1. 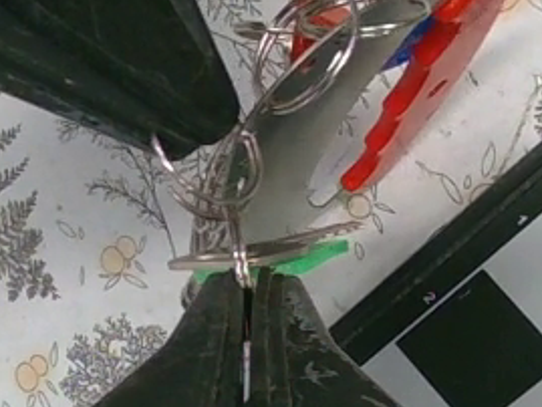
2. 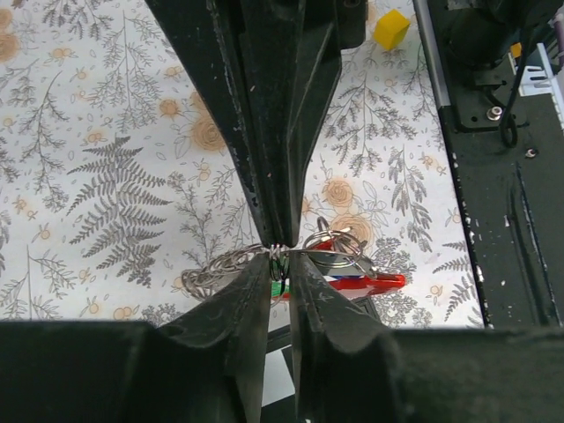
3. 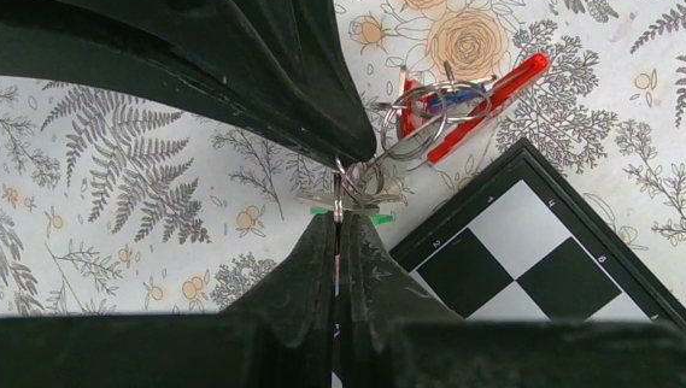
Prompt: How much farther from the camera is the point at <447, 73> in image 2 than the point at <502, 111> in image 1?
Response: 132 mm

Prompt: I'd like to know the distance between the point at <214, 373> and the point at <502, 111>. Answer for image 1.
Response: 197 mm

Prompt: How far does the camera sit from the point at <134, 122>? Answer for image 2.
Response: 393 mm

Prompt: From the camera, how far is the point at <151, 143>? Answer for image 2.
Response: 386 mm

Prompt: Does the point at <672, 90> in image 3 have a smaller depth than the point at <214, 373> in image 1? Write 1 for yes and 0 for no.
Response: 0

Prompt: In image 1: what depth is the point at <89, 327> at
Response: 323 mm

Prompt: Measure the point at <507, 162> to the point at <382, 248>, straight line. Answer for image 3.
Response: 164 mm

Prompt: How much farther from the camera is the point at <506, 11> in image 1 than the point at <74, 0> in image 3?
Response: 187 mm

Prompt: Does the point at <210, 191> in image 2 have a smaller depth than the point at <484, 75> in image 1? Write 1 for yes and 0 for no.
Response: 0

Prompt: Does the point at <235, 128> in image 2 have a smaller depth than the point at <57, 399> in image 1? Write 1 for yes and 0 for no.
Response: 1

